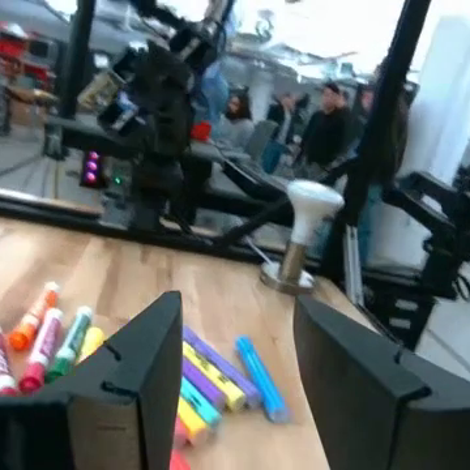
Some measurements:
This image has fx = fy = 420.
> Using the orange marker at (22,334) as the anchor, which vertical direction in the image is the blue marker at (277,413)? Answer up or down.
Down
> What horizontal direction, left or right, takes the blue marker at (277,413) to the ribbed purple marker at (203,347) in this picture?
Left
> Horizontal direction for moving the ribbed purple marker at (203,347) to the orange marker at (22,334)? (left/right)
Left
> For the gripper to back away from the ribbed purple marker at (203,347), is the correct image-space direction up or down?
Up
